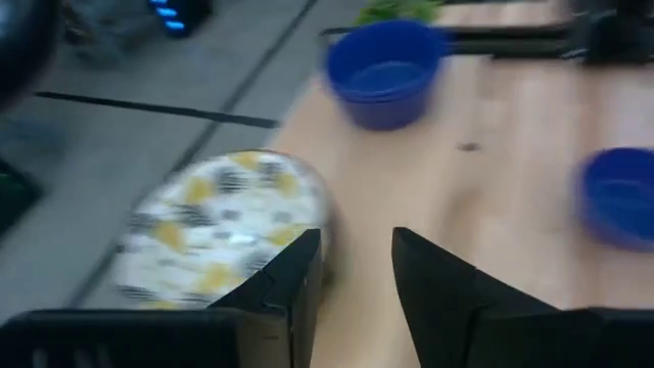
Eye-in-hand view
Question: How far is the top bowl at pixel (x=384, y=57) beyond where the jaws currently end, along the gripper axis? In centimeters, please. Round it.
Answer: Approximately 29 cm.

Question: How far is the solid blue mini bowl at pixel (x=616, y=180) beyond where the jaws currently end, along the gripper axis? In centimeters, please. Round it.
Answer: Approximately 27 cm.

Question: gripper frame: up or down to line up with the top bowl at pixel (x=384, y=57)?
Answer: It's up in the gripper's frame.

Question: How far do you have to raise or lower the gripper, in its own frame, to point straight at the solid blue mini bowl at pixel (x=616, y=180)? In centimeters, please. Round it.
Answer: Shift 7 cm down.

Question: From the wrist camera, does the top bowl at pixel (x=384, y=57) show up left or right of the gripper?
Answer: I'm going with right.

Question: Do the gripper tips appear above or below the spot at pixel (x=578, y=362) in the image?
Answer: In the image, the gripper tips are above the spot at pixel (x=578, y=362).

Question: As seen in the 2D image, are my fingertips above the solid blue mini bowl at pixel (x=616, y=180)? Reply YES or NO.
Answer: NO.

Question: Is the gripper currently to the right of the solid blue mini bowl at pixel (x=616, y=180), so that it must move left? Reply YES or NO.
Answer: NO

